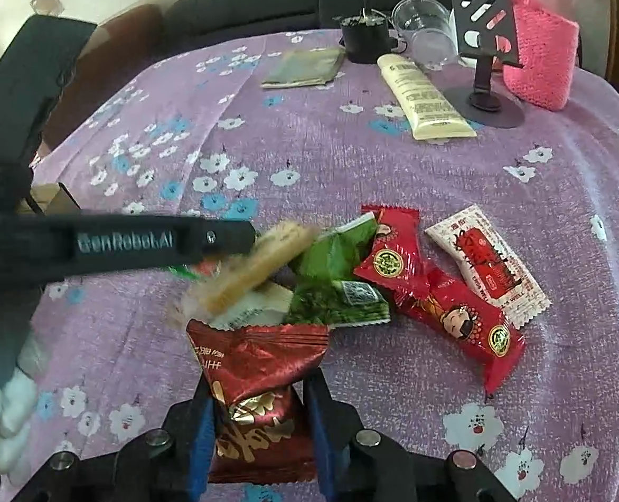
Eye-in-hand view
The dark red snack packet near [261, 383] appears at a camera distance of 9.2cm.
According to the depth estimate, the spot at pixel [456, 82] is 28.8cm from the camera.
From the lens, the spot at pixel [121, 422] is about 13.7cm away.
